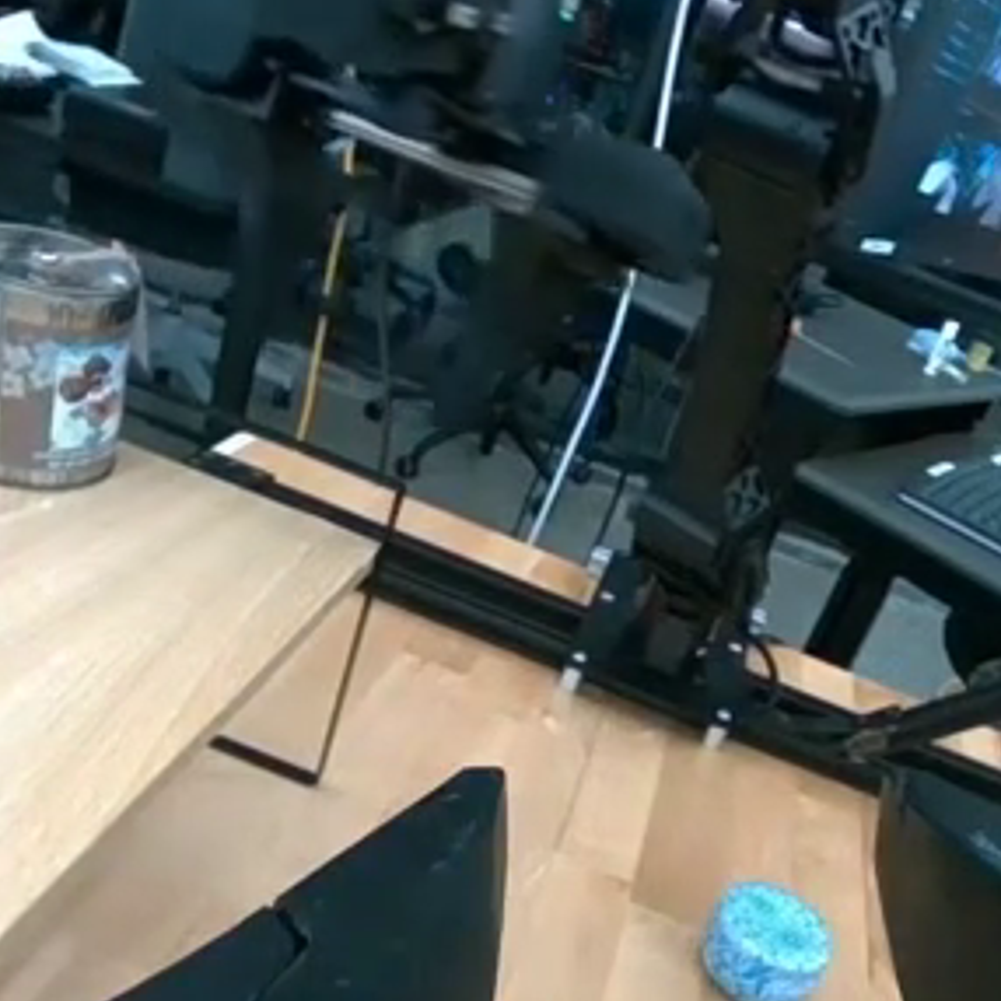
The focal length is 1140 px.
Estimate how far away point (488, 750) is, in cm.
69.1
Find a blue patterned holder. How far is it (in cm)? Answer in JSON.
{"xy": [764, 953], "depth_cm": 55.8}
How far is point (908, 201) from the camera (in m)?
1.221
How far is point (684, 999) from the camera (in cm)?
56.6
